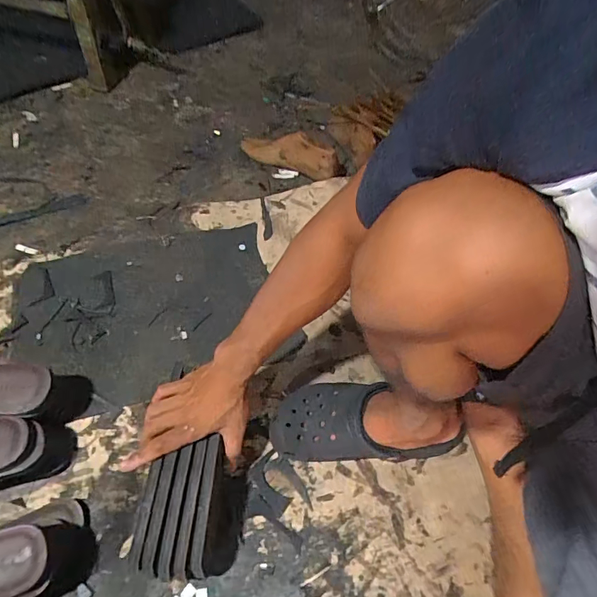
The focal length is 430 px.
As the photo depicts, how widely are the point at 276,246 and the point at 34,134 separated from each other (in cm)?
56.9

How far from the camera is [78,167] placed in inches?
34.39

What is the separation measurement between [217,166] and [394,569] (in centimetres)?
73.6

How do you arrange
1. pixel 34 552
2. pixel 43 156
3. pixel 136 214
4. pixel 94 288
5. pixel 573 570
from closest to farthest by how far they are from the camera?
1. pixel 573 570
2. pixel 34 552
3. pixel 94 288
4. pixel 136 214
5. pixel 43 156

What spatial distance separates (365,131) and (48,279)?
2.052 feet

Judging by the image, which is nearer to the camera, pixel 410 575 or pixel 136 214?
pixel 410 575

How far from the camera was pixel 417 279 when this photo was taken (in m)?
0.235

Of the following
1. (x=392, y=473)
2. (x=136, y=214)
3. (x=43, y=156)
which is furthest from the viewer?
(x=43, y=156)

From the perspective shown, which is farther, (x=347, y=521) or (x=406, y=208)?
(x=347, y=521)

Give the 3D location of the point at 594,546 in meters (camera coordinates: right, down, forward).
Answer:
(0.276, 0.231, 0.407)

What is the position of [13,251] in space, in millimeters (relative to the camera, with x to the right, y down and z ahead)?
(-496, -81, 746)

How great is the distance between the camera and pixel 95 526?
1.761 ft

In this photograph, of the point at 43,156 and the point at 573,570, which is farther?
the point at 43,156

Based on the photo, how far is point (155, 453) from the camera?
1.657 feet

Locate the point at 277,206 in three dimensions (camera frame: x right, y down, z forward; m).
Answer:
(-0.040, -0.181, 0.836)

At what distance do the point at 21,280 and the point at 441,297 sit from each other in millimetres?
705

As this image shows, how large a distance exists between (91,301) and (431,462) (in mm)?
573

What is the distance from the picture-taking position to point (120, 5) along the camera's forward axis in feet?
2.240

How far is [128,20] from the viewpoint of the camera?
0.736 metres

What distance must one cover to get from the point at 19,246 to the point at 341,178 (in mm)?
612

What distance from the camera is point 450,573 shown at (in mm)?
525

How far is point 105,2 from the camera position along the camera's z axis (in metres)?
0.701

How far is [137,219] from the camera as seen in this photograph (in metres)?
0.768
